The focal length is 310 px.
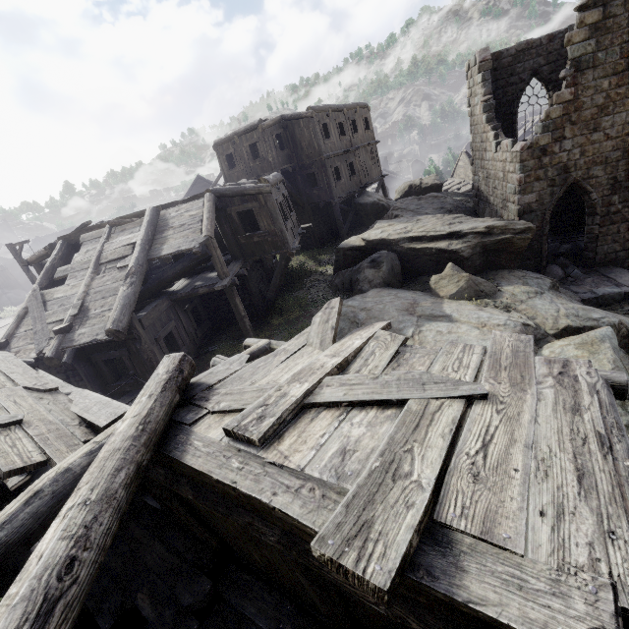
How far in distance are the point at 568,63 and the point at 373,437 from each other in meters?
15.6

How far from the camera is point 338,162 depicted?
2208 centimetres

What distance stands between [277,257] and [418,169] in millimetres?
54684

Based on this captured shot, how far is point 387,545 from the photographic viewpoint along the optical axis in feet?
5.69

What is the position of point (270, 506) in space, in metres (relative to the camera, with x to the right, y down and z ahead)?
(-0.34, 1.50, 2.45)

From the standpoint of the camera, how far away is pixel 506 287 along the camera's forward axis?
11.4m

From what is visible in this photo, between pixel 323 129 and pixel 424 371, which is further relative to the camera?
pixel 323 129

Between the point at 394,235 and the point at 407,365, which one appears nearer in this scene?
the point at 407,365

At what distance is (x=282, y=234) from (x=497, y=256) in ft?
29.1

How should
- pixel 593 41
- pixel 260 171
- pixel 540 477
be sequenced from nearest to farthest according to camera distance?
pixel 540 477, pixel 593 41, pixel 260 171

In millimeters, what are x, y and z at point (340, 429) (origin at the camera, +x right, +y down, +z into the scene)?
(244, 1083, 2949)

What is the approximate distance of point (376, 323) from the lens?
17.8 feet

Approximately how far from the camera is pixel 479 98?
1514 cm

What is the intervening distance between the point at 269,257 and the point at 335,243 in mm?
11122

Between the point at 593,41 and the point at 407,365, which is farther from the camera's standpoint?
the point at 593,41

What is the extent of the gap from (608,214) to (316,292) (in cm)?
1267

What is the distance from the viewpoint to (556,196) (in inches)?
504

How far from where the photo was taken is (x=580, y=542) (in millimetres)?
1716

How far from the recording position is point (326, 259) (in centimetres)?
2045

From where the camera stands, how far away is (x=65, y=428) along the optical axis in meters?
4.14

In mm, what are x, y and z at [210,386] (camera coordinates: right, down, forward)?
(-1399, 974, 4242)

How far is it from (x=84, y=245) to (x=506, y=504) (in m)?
15.8

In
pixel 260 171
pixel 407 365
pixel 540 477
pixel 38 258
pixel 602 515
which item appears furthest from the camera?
pixel 260 171
